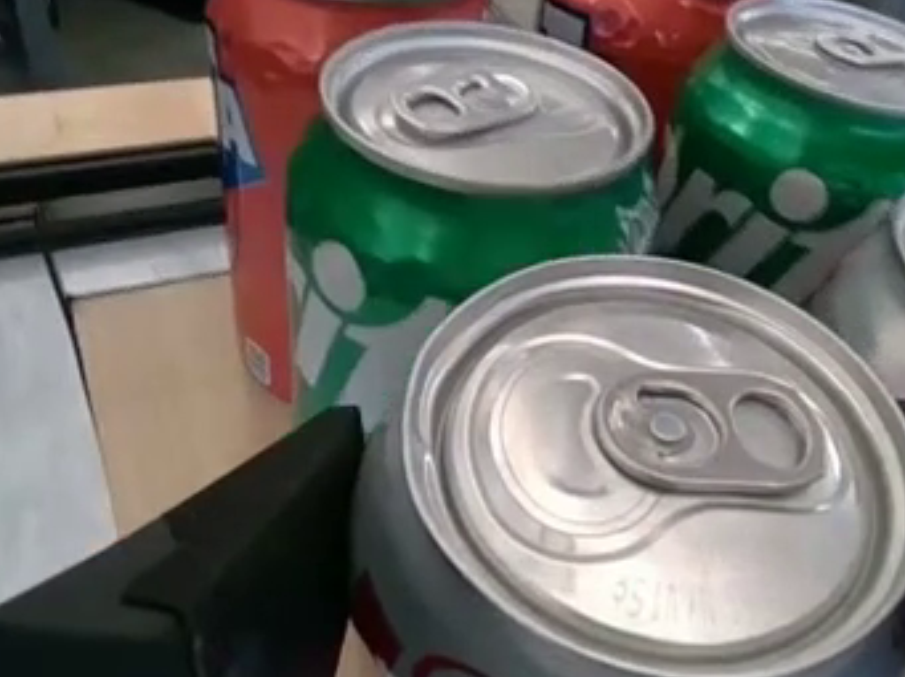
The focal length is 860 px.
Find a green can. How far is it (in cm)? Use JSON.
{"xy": [473, 184], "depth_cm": 12.0}
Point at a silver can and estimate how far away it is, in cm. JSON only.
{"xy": [638, 534], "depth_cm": 8.1}
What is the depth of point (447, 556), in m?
0.077
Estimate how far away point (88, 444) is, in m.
0.394
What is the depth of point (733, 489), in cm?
8.5
